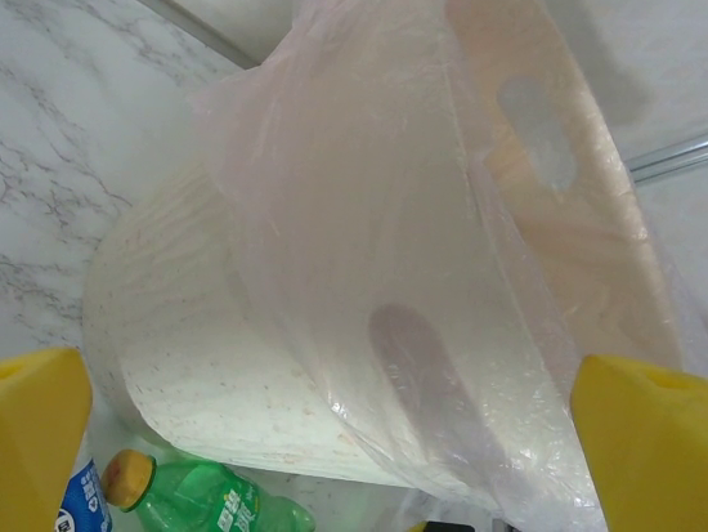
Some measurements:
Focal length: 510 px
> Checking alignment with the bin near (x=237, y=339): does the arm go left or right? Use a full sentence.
With the gripper as reference, the bin near (x=237, y=339) sits to the left.
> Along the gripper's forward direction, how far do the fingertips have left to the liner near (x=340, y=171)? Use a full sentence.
The liner near (x=340, y=171) lies ahead of the gripper tips, along the gripper axis, by 8 cm.
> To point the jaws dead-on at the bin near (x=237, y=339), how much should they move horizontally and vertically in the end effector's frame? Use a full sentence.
The sideways and vertical offset from the gripper's axis to the bin near (x=237, y=339) is 4 cm to the left and 8 cm down.
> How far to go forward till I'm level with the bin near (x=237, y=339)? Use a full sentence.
Depth-wise, along the approach, the bin near (x=237, y=339) lies in front of the fingers by 10 cm.
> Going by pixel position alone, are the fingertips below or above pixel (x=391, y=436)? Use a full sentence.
The fingertips appear above pixel (x=391, y=436) in the picture.
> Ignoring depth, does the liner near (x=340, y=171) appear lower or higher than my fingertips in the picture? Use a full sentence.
In the picture, the liner near (x=340, y=171) appears higher than the fingertips.
